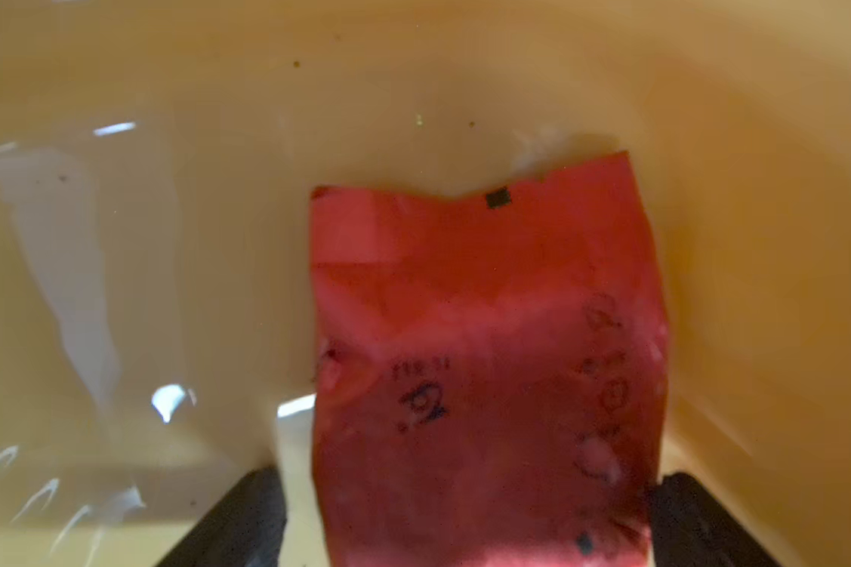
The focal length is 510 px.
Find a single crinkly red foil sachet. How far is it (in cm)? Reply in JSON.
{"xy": [483, 364], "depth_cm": 7.7}
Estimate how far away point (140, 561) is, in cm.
9.3
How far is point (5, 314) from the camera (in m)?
0.076
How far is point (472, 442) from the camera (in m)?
0.080
